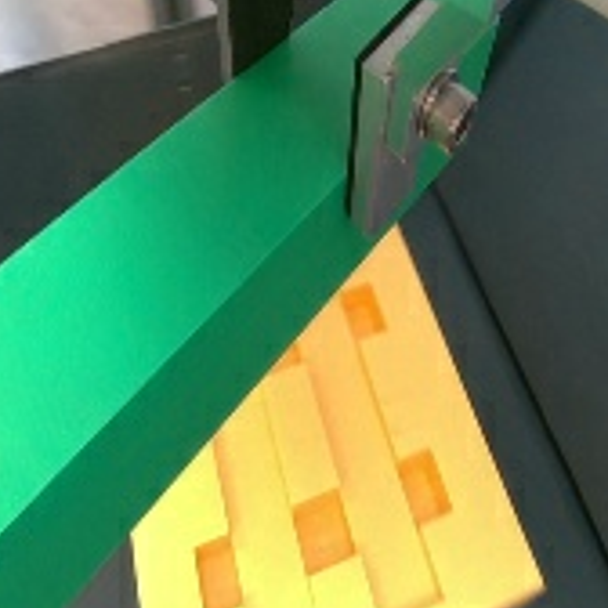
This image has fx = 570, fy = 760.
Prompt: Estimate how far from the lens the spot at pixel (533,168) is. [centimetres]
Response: 45.8 cm

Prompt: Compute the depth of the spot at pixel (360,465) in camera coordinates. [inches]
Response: 14.9 in

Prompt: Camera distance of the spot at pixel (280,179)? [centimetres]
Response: 13.6 cm

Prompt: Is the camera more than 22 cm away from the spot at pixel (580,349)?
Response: yes

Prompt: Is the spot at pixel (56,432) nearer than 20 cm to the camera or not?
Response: yes

